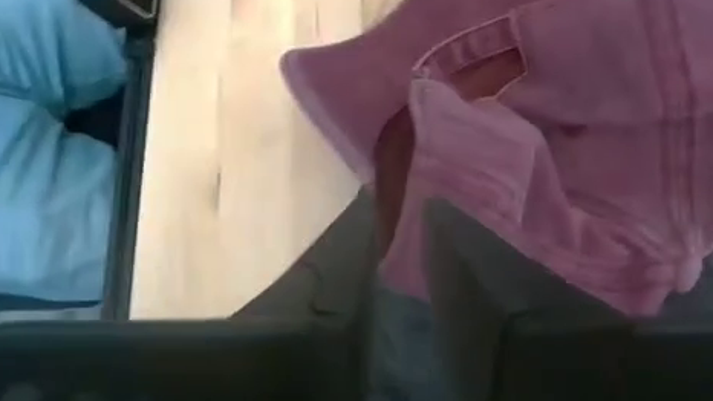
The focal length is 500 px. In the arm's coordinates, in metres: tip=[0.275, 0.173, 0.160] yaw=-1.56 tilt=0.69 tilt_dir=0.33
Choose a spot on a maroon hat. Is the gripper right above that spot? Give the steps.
Maroon hat: pixel (588, 117)
Spot straight below the gripper: (454, 256)
Error right in the picture ≈ 0.065 m
Error up in the picture ≈ 0.056 m
Picture right, in the arm's axes = (cos(yaw), sin(yaw)) = (cos(-1.56), sin(-1.56)) = (0.011, -1.000)
Picture up, in the arm's axes = (-sin(yaw), cos(yaw)) = (1.000, 0.011)
Move = error right · picture right + error up · picture up = 0.065 · (0.011, -1.000) + 0.056 · (1.000, 0.011) = (0.057, -0.064) m
Goal = tip + move = (0.275, 0.173) + (0.057, -0.064) = (0.332, 0.109) m
Length of the move = √(0.057² + (-0.064)²) = 0.086 m
Lined up (within 0.02 m)? 0.086 ≥ 0.02, so no
